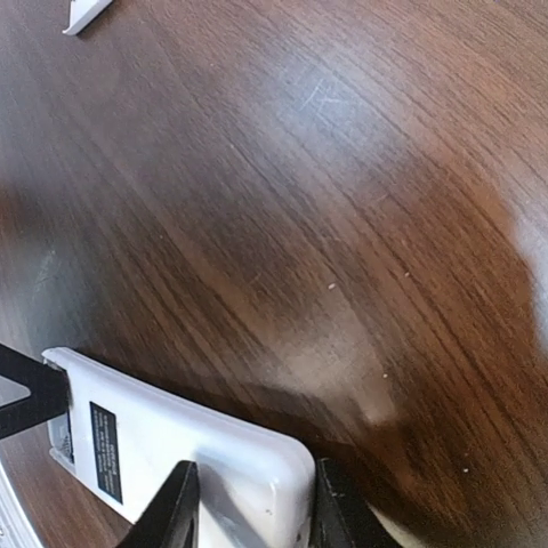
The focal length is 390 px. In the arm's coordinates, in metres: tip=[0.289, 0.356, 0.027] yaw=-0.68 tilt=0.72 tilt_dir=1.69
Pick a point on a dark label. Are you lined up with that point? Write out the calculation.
Dark label: pixel (103, 419)
Spot straight below the gripper: (256, 479)
Offset right in the image ≈ -0.058 m
Offset up in the image ≈ 0.006 m
Image right, in the arm's axes = (cos(yaw), sin(yaw)) = (cos(-0.68), sin(-0.68)) = (0.778, -0.629)
Image up, in the arm's axes = (-sin(yaw), cos(yaw)) = (0.629, 0.778)
Move = offset right · image right + offset up · image up = -0.058 · (0.778, -0.629) + 0.006 · (0.629, 0.778) = (-0.041, 0.041) m
Goal = tip + move = (0.289, 0.356) + (-0.041, 0.041) = (0.248, 0.397) m
Length of the move = √((-0.041)² + 0.041²) = 0.058 m
Lined up (within 0.02 m)? 0.058 ≥ 0.02, so no
